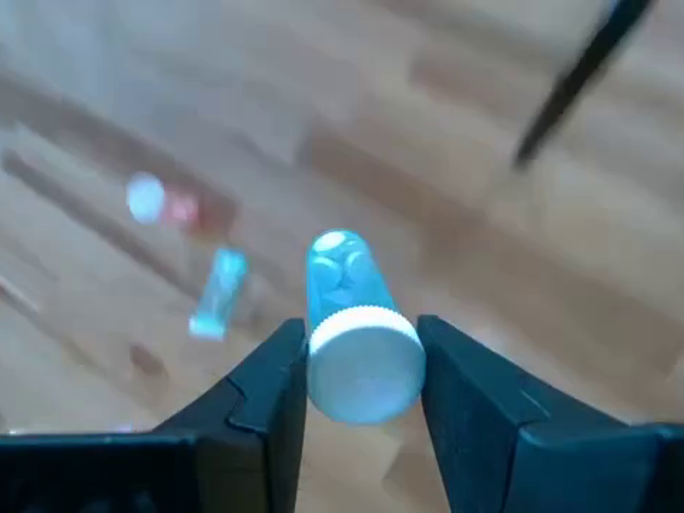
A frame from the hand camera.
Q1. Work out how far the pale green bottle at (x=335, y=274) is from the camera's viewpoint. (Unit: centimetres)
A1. About 13.1 centimetres

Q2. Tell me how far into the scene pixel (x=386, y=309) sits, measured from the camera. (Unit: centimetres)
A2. About 9.6 centimetres

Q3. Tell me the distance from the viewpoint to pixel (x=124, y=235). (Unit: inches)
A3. About 14.8 inches

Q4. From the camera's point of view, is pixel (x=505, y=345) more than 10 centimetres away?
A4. Yes

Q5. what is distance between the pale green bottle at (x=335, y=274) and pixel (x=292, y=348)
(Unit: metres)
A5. About 0.047 metres

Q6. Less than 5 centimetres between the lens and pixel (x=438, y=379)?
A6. No

